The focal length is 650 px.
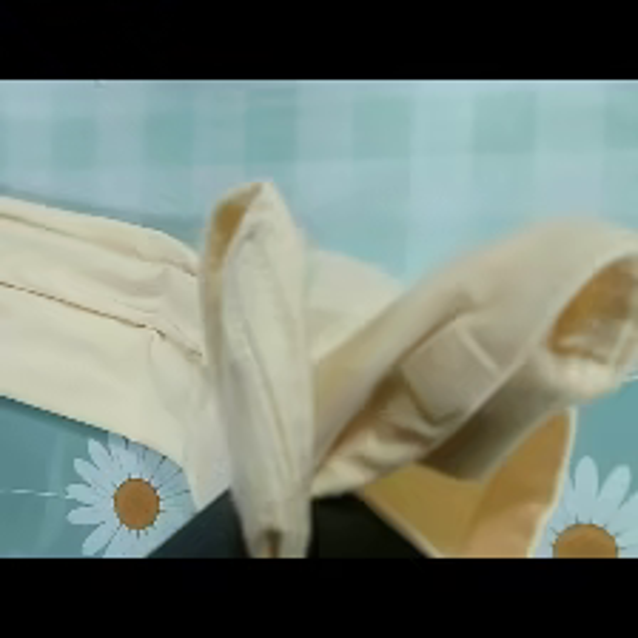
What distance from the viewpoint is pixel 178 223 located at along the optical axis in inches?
19.09

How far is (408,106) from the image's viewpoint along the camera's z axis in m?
0.44

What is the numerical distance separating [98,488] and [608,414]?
1.181 feet

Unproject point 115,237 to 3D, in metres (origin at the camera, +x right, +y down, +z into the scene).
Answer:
(-0.119, -0.086, 0.482)

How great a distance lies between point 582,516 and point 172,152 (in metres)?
0.38

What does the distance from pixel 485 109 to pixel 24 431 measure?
408 mm

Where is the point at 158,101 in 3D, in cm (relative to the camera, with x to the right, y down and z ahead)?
(-8.9, -18.9, 48.7)

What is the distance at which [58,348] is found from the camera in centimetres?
48.8

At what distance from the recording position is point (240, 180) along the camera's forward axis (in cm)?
47.3

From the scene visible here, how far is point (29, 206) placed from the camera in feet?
1.65

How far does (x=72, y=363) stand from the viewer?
0.49 meters

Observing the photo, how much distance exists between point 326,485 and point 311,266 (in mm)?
297

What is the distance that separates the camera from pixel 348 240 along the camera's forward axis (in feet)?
1.50

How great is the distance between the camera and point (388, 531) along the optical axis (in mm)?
142

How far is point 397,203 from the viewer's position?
0.45 meters

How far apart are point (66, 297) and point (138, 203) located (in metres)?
0.09

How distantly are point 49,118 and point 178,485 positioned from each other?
300mm

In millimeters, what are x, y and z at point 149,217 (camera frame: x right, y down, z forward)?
(-96, -103, 490)
